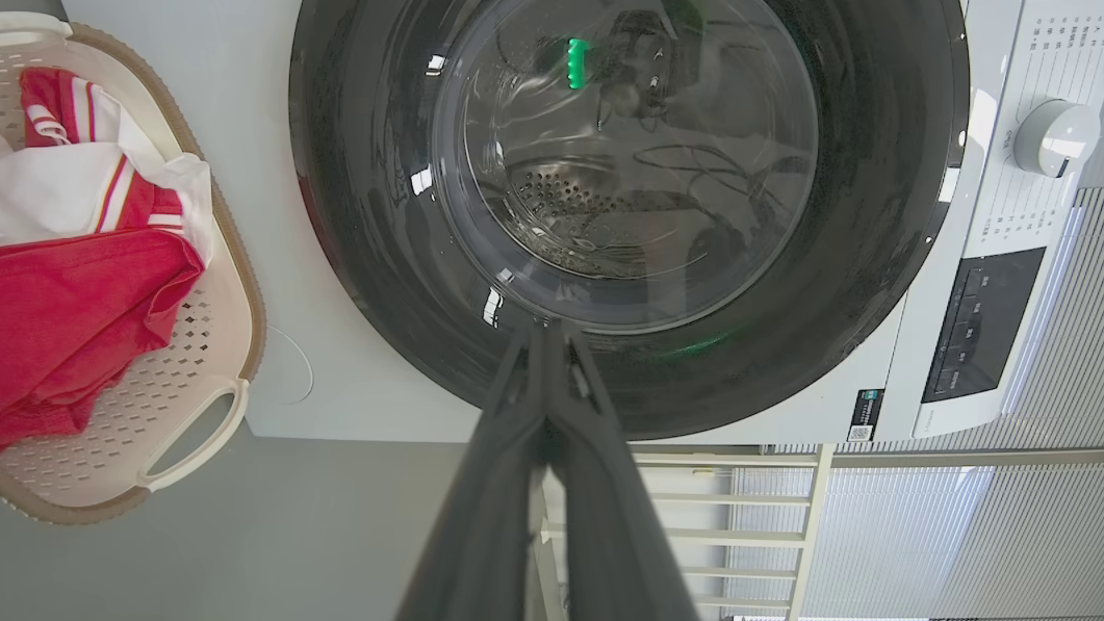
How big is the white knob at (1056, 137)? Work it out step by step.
Real span ≈ 4.7 cm
Endpoints: (1045, 175), (1068, 102)
Apparent span = sqrt((1068 - 1045)^2 + (175 - 102)^2) = 77 px
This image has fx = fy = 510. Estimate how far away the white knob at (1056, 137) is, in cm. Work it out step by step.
Distance = focal length * real span / apparent span = 510 * 4.7 / 77 = 31.1 cm
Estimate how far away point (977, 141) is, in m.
0.334
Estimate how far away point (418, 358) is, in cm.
42.4
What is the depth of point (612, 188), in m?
0.403
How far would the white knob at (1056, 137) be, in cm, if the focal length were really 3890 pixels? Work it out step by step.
Distance = focal length * real span / apparent span = 3890 * 4.7 / 77 = 237.4 cm
